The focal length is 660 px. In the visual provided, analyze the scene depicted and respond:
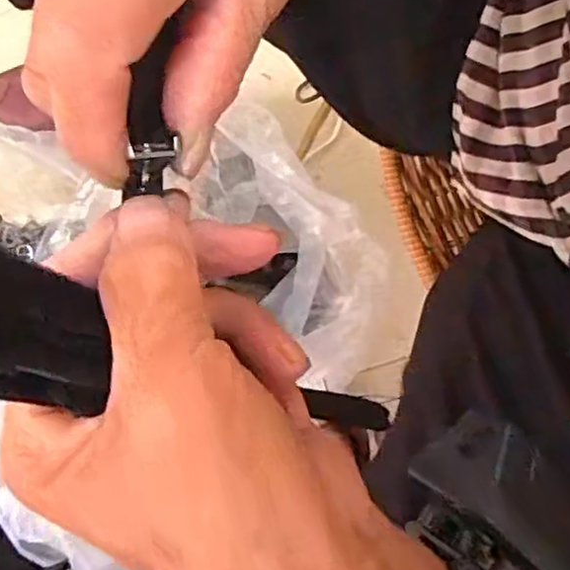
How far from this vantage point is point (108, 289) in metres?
0.143

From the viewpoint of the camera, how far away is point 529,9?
30.6 cm

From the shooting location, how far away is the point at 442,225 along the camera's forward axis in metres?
0.441

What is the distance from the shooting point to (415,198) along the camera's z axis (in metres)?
0.440

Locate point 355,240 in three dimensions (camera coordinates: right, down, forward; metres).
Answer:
(0.054, -0.044, 0.563)

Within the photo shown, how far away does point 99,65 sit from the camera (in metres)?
0.130

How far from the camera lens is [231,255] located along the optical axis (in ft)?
0.561

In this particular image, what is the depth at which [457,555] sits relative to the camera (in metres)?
0.199

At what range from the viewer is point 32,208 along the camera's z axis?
2.160 ft

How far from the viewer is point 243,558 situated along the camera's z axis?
0.437 ft
